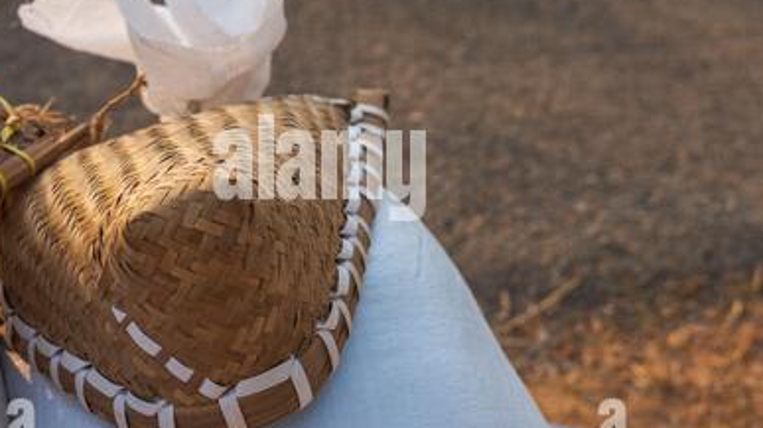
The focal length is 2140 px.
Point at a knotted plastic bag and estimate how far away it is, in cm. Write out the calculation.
Position in the image: (190, 16)
Endpoints: (26, 26), (282, 4)
Size in the image = sqrt((282 - 26)**2 + (26 - 4)**2) = 257 px
Actual size ~ 20.3 cm
Distance from the camera = focal length * actual size / size in the image = 2140 * 20.3 / 257 = 169.0 cm
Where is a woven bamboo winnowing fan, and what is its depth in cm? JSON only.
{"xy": [182, 273], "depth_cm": 137.1}
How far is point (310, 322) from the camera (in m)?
1.456
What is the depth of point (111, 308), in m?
1.420
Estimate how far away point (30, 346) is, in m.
1.514
